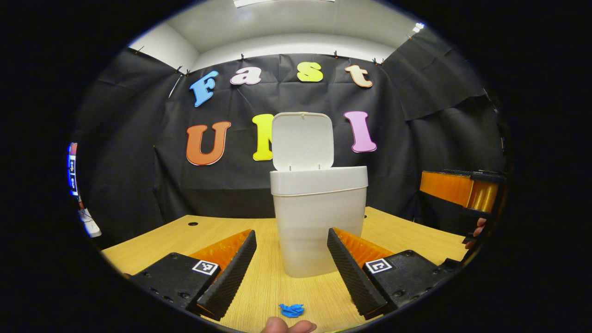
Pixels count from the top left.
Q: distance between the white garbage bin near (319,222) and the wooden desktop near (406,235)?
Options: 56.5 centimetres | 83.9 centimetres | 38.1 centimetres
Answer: 38.1 centimetres
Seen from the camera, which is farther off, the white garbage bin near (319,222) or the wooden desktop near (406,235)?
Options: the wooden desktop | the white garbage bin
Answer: the wooden desktop
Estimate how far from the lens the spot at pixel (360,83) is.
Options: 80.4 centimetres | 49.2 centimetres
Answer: 80.4 centimetres
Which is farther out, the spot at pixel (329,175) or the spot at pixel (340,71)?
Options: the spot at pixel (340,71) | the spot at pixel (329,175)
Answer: the spot at pixel (340,71)
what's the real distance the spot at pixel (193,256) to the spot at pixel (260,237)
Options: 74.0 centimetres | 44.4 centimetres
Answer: 44.4 centimetres
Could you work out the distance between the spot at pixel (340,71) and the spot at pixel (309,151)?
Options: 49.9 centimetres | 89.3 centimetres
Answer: 89.3 centimetres
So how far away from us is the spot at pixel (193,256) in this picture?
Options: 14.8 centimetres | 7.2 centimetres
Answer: 7.2 centimetres
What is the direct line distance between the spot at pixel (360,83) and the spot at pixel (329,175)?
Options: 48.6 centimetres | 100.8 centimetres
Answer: 100.8 centimetres
